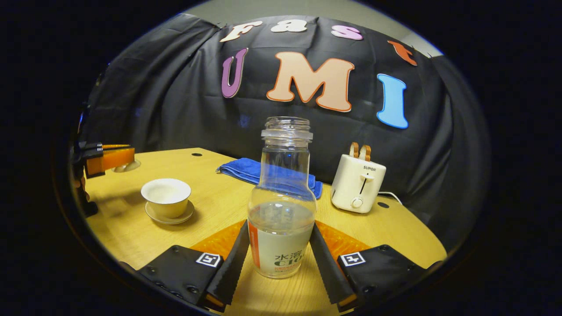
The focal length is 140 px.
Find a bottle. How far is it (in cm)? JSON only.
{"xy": [282, 205], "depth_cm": 9.4}
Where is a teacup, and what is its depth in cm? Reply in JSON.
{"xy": [167, 192], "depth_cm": 17.3}
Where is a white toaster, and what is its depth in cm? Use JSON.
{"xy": [360, 174], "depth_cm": 31.7}
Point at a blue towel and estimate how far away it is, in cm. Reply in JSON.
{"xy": [243, 168], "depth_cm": 51.6}
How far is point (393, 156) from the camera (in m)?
0.457
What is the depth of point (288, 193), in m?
0.097
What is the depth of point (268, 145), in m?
0.098
